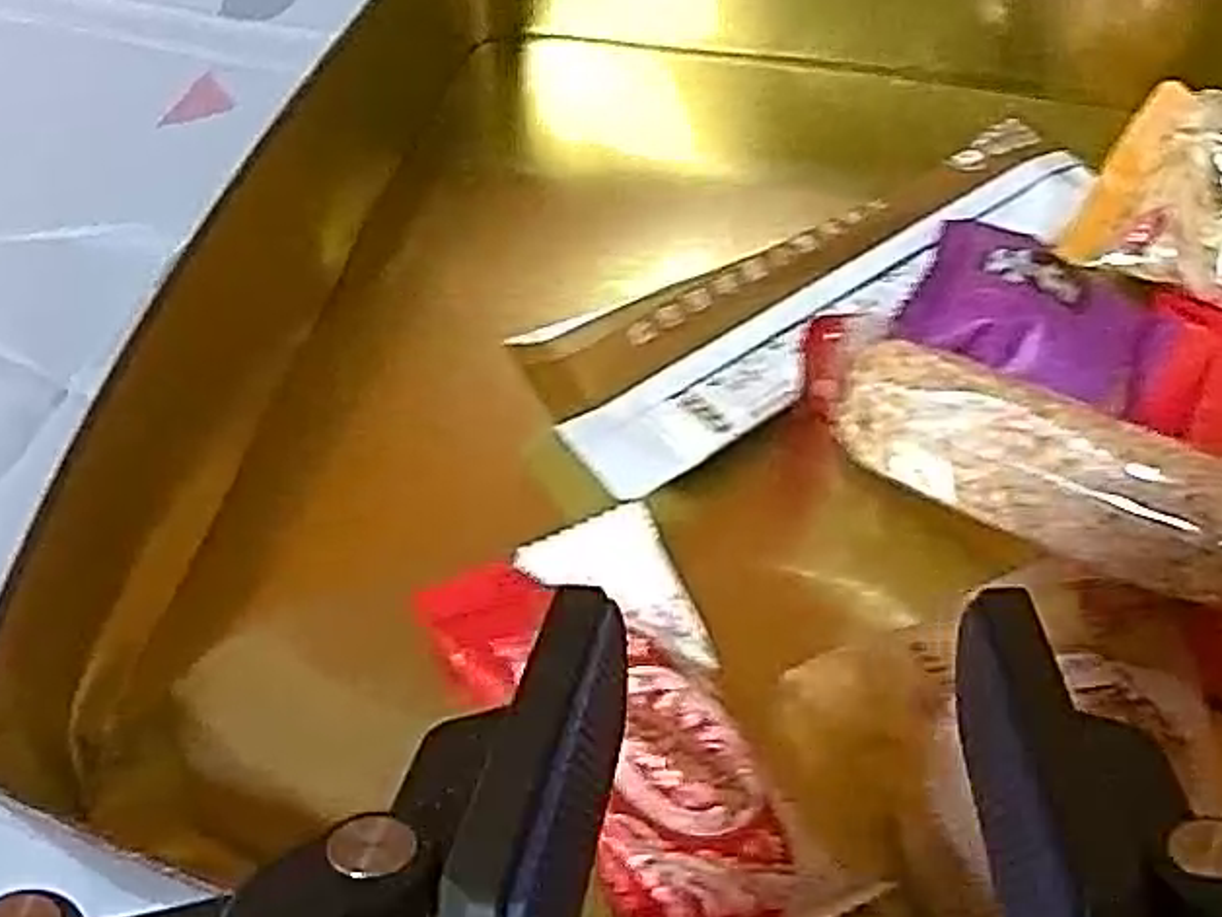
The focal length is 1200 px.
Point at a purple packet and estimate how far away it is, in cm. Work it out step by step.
Location: (993, 298)
Edge pixels: (926, 274), (1141, 351)
Apparent span = √((1141 - 926)² + (351 - 274)²) = 228 px
Actual span ≈ 5.0 cm
Depth = focal length · actual span / apparent span = 1200 · 5.0 / 228 = 26.3 cm
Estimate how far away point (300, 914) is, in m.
0.07
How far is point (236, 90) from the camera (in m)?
0.35
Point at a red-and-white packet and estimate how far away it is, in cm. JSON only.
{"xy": [713, 869], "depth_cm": 17.2}
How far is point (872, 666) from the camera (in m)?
0.21
